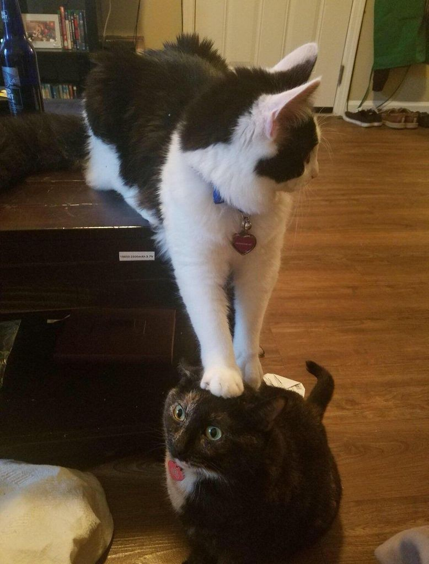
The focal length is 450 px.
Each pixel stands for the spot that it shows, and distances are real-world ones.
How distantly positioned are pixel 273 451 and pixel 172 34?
11.2ft

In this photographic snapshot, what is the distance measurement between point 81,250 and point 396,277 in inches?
56.1

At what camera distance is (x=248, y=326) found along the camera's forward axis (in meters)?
0.95

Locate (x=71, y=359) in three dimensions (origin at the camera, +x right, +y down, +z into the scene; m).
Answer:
(-0.38, 0.20, 1.18)

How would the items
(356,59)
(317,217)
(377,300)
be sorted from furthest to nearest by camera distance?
1. (356,59)
2. (317,217)
3. (377,300)

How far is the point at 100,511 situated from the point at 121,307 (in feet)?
1.52

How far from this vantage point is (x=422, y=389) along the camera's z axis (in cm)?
139

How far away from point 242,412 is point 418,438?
0.72m

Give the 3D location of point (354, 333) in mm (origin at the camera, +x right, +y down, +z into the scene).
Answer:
(499, 183, 1595)

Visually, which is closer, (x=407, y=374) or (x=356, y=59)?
(x=407, y=374)

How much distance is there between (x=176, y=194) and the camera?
847 millimetres

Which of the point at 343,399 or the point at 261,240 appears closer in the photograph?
the point at 261,240

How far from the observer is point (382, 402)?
1.34 m

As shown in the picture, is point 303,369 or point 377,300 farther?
point 377,300

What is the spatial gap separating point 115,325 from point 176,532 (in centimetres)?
56

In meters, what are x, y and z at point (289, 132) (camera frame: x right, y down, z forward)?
(0.12, -0.24, 0.73)

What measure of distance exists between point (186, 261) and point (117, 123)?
1.40ft

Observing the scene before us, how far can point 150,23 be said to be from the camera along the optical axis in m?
3.29

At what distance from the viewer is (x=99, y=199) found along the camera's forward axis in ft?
3.46

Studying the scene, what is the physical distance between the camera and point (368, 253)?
80.5 inches

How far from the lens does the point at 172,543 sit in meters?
1.00

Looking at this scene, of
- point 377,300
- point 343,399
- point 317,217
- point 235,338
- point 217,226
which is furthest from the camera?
point 317,217

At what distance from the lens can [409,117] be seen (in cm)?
361
